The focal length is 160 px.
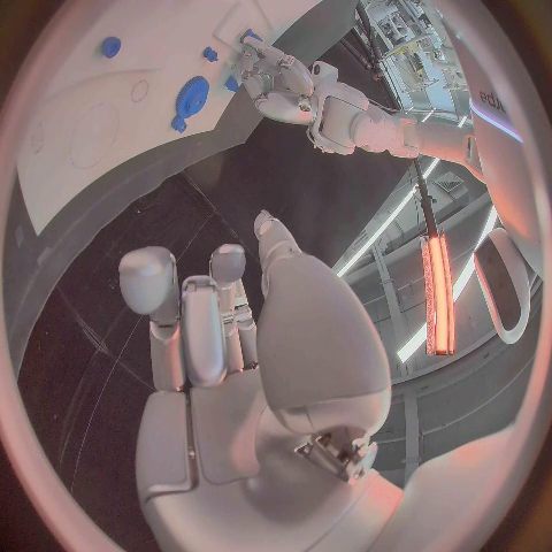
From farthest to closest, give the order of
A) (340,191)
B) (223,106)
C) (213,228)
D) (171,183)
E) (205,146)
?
(340,191) > (213,228) > (171,183) > (205,146) > (223,106)

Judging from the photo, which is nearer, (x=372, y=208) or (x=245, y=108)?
(x=245, y=108)

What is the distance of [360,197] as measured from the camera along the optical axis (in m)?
1.135

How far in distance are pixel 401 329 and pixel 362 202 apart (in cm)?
163.7

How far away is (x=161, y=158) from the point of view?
223 millimetres

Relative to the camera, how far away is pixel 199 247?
2.644ft

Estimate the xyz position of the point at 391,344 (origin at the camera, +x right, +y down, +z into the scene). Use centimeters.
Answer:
(188.8, 86.5, 189.6)

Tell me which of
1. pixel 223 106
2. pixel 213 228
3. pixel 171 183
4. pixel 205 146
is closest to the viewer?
pixel 223 106

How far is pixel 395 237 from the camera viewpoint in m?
2.684

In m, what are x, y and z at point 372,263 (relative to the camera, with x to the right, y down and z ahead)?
(2.140, -0.192, 2.864)

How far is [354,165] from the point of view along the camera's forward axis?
99.5 cm

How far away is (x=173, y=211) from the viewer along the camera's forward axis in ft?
2.279

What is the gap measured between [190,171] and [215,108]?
583mm

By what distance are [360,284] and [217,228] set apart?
9.730ft

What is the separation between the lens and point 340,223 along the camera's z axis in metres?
1.226

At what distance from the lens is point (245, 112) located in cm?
39.0

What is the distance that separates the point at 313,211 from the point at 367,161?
1.949 feet

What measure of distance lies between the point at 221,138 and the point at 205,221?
48.1 cm

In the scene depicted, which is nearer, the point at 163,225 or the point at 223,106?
the point at 223,106

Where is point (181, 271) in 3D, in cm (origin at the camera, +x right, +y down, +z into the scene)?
(-47.3, -1.4, 74.2)

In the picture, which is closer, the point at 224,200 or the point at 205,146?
the point at 205,146

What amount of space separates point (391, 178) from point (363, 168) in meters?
0.375

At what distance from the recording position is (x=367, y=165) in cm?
100.5
